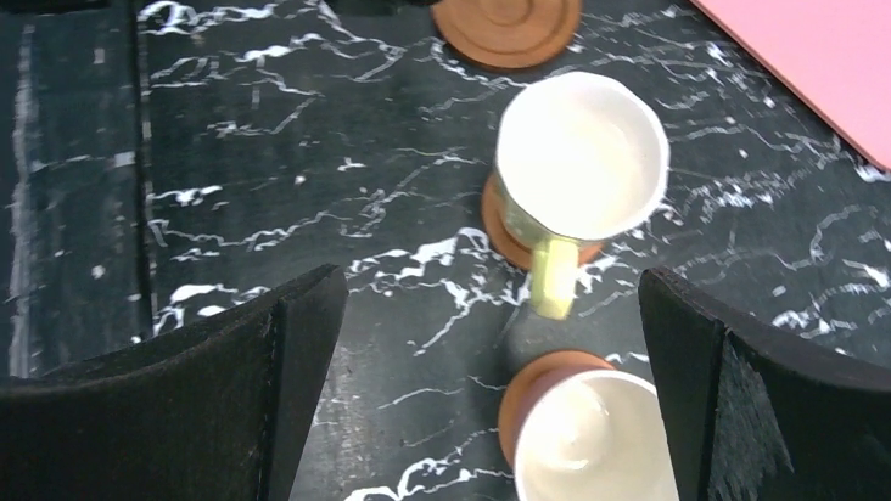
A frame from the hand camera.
- Seen from the wrist camera, should the robot steer its gripper right or left to retreat from the yellow-green cup?
- left
- Relative to the yellow-green cup, is a rightward gripper move in the camera view a move toward or away from it?
- toward
